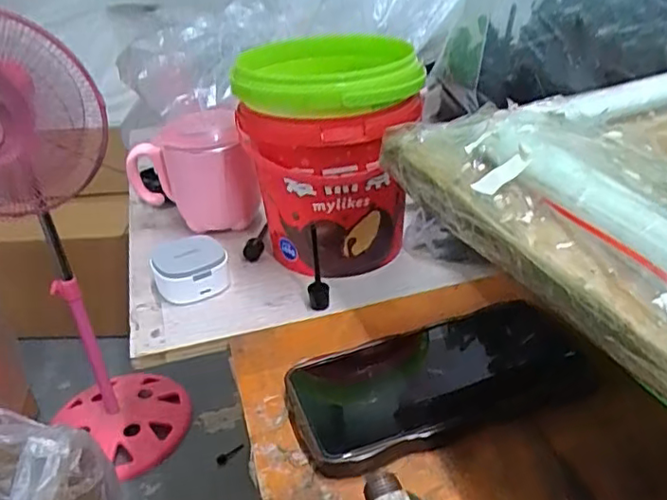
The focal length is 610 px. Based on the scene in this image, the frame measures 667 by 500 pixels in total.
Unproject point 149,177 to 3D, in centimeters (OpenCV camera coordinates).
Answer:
(-17.6, -6.9, 58.4)

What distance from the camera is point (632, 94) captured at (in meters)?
0.318

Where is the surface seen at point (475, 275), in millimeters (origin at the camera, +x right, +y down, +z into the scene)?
(104, 18, 447)

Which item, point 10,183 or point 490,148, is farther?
point 10,183

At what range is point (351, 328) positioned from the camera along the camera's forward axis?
404mm

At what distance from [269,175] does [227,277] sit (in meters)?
0.082

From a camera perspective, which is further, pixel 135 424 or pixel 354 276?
pixel 135 424

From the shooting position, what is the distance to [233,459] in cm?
123.1

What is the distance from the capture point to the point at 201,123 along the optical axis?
50.9 centimetres

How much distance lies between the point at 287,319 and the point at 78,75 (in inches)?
25.60

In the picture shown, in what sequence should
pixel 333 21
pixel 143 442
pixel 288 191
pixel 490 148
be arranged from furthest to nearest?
pixel 143 442 → pixel 333 21 → pixel 288 191 → pixel 490 148

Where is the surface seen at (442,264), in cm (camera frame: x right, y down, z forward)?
(8.5, 1.1, 47.2)

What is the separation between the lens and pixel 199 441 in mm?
1267

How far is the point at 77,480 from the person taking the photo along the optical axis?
2.058 ft

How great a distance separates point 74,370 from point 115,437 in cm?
33.3

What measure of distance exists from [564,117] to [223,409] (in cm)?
116.8

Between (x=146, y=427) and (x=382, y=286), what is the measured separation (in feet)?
3.219

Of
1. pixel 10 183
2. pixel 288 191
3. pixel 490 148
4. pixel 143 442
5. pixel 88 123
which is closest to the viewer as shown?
pixel 490 148

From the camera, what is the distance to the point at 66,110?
98.6 centimetres

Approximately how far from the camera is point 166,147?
1.612 ft

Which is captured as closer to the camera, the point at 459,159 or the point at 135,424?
the point at 459,159

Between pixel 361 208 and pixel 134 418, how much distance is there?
1.004 meters

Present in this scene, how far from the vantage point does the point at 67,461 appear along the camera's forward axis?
0.642 metres
